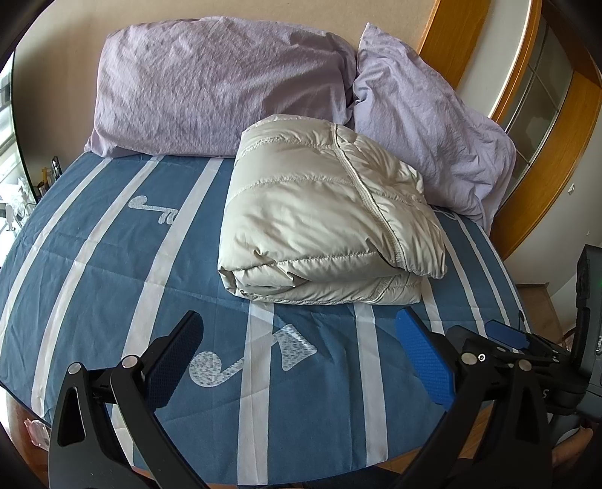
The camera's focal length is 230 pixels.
The beige quilted puffer jacket near [327, 214] and the spot at [418, 355]: which of them is farther from the lens?
A. the beige quilted puffer jacket near [327, 214]
B. the spot at [418, 355]
-> A
How far is the spot at [365, 199] from me, looking through this camera?
A. 24.2 centimetres
B. 15.5 centimetres
C. 9.9 centimetres
-> A
Can you tell how far the spot at [235, 314] is from the camera?
A. 24.0 centimetres
B. 8.0 centimetres
C. 13.8 centimetres
-> A
Give the depth of the spot at [145, 86] relative to the camera.
A. 46.7 centimetres
B. 29.3 centimetres
-> B
